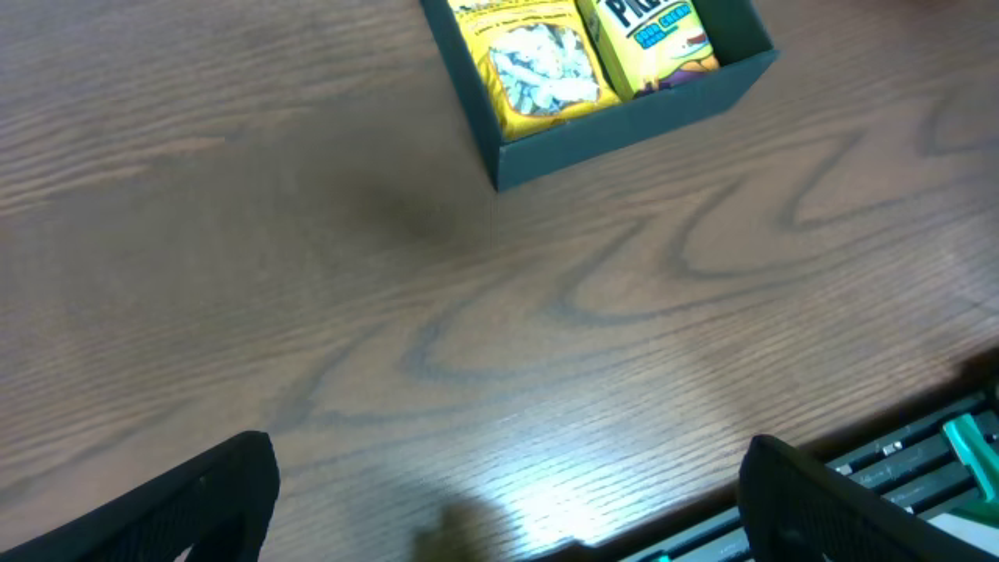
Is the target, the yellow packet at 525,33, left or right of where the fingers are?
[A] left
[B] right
[B] right
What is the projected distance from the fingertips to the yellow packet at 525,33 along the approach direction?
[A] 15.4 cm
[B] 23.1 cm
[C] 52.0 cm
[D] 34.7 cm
[D] 34.7 cm
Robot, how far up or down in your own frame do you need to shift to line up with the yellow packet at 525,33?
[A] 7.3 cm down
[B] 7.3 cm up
[B] 7.3 cm up
